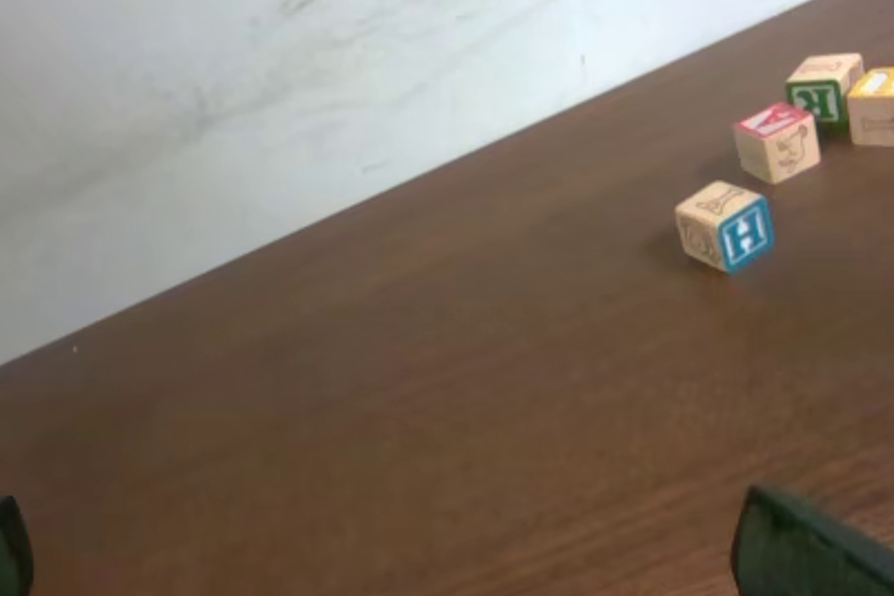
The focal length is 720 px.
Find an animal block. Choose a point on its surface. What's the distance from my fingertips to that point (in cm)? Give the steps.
Where the fingertips would meet: pixel (380, 530), depth ≈ 9.5 cm
Animal block: pixel (890, 96), depth ≈ 36.6 cm
Forward = object depth − fingertip depth = 36.6 − 9.5 = 27.1 cm
Right of the fingertips ≈ 25.8 cm
Down from the fingertips ≈ -12.5 cm
Total distance = √(forward² + right² + down²) = √(27.1² + 25.8² + (-12.5)²) = 39.4 cm
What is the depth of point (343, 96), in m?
0.58
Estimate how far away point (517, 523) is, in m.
0.29
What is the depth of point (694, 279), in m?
0.37
